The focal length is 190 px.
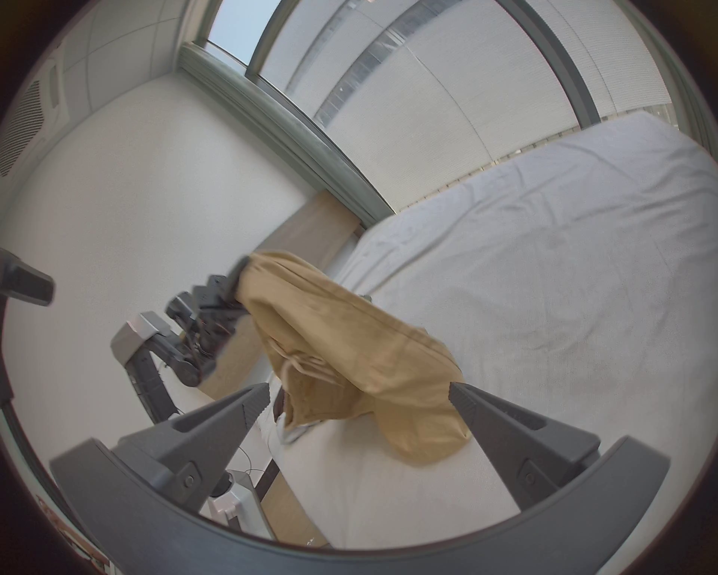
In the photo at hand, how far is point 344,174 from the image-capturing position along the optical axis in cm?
119.2

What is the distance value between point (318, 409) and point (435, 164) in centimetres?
135.3

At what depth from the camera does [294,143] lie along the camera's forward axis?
3.645 feet

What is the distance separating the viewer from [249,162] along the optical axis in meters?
1.115

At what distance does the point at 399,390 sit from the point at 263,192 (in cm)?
139.5

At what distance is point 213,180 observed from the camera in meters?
0.952

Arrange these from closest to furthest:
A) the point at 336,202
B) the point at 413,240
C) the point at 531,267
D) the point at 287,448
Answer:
the point at 531,267 → the point at 287,448 → the point at 413,240 → the point at 336,202

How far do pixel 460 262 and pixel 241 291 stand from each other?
52.3 centimetres

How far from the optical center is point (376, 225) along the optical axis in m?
1.412

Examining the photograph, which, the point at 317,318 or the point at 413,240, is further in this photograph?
the point at 413,240

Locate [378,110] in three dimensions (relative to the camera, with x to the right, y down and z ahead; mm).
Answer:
(120, -1087, 923)

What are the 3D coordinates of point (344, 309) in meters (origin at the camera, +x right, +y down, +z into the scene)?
(-0.017, 0.027, 0.243)

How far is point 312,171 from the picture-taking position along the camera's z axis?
1260 millimetres

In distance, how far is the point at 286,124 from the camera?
1.007m

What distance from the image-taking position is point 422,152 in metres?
1.022

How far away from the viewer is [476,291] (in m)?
0.400

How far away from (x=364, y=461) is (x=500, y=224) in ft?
2.239

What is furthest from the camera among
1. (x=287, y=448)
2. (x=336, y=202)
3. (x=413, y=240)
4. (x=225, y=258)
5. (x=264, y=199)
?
(x=336, y=202)

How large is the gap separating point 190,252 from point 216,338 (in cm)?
91.5

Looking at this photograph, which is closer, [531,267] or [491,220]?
[531,267]

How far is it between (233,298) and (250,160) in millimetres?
1404

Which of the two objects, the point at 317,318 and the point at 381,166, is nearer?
the point at 317,318

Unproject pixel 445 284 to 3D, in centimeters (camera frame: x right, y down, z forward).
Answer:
(23.3, -0.9, 49.2)
